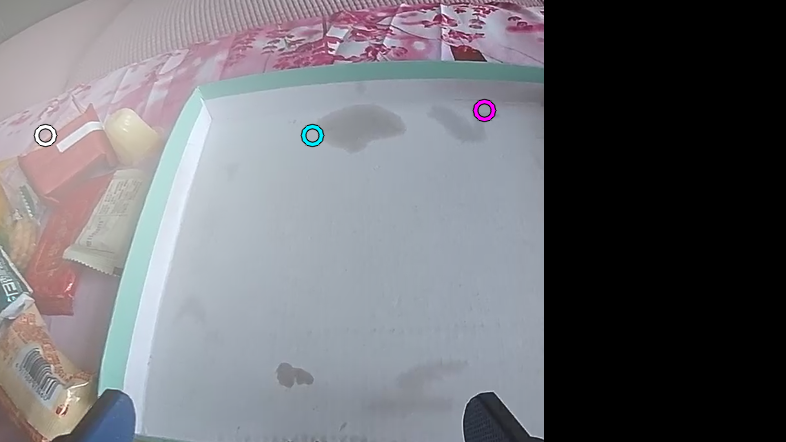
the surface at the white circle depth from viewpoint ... 11.4 inches
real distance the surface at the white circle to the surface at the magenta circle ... 13.2 inches
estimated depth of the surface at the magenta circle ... 9.4 inches
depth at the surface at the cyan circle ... 10.1 inches
